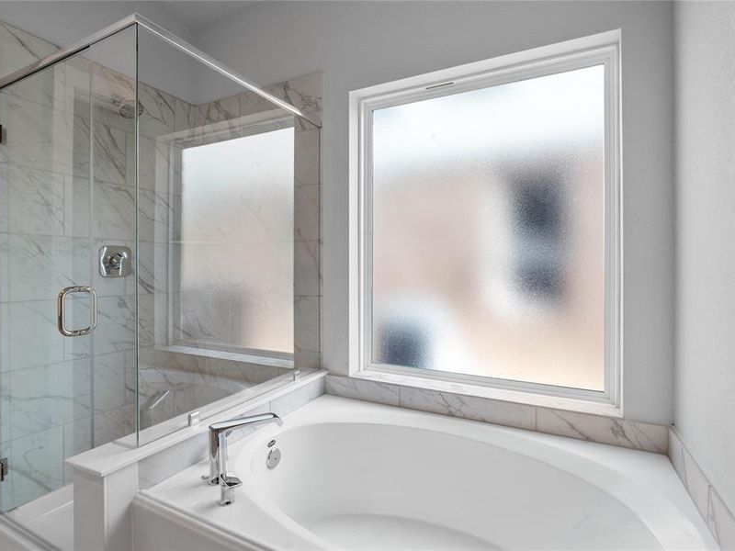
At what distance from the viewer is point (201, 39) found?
249cm

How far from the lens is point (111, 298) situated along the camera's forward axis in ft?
4.81

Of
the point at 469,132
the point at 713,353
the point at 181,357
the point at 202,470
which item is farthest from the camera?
the point at 469,132

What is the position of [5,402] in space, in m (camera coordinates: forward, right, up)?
(1.59, -1.45, -0.51)

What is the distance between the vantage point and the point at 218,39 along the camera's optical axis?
242 centimetres

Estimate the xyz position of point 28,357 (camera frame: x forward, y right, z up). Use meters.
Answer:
(1.60, -1.37, -0.33)

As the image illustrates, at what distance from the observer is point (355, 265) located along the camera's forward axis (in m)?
2.09

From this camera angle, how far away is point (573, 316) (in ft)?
5.55

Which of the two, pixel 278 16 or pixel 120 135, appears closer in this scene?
pixel 120 135

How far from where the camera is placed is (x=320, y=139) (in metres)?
2.11

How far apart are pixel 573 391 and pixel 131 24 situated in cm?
210

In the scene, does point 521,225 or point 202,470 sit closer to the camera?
point 202,470

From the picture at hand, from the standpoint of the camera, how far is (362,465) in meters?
1.72

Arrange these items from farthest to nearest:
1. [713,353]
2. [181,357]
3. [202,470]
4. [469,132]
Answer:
[469,132] → [181,357] → [202,470] → [713,353]

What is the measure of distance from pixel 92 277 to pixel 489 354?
66.2 inches

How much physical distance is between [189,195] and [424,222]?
107 centimetres

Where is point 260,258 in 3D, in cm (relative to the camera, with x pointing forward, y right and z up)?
(190, -51, 8)

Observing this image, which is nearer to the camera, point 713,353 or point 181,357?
point 713,353

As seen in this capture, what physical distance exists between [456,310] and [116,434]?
1.44 metres

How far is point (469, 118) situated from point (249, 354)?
1503mm

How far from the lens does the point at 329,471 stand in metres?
1.72

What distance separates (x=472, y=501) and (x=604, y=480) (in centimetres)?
49

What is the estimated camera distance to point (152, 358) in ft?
4.62
